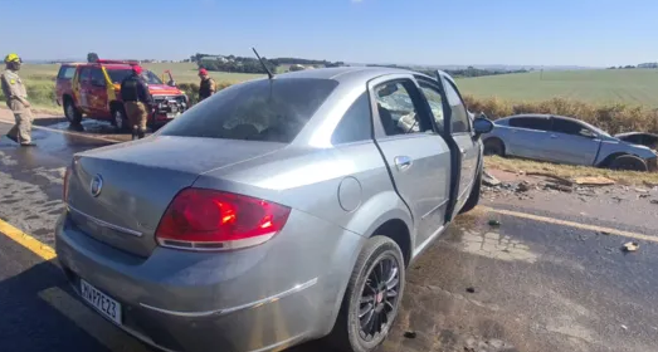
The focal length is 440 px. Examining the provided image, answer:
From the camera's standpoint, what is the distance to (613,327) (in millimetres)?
3005

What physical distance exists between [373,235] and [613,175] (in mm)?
6993

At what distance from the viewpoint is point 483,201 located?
5907 millimetres

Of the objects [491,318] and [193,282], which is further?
[491,318]

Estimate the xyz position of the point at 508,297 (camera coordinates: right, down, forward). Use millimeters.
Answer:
(1333, 903, 3341)

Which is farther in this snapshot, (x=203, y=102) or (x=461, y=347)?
(x=203, y=102)

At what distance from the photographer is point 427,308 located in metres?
3.13

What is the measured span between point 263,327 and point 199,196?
63cm

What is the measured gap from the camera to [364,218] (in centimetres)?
234

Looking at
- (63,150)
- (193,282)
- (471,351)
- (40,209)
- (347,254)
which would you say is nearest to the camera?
(193,282)

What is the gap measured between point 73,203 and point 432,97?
2.91 meters

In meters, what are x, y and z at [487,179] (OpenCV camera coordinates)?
(2.44, 0.05, 6.93)

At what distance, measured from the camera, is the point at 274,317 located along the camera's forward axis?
191 centimetres

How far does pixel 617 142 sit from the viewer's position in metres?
11.9

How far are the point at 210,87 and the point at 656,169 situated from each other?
12.7 metres

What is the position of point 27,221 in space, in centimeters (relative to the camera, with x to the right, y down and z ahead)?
(-317, 48, 448)

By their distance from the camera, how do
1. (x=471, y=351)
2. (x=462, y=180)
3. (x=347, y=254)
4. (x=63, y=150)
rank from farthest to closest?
(x=63, y=150), (x=462, y=180), (x=471, y=351), (x=347, y=254)

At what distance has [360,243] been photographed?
2.30 metres

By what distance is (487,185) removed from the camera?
6702 millimetres

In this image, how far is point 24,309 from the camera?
9.44ft

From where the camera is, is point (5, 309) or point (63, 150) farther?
point (63, 150)

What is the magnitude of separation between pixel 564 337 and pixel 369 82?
2054 millimetres

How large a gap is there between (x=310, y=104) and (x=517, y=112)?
19.7 meters
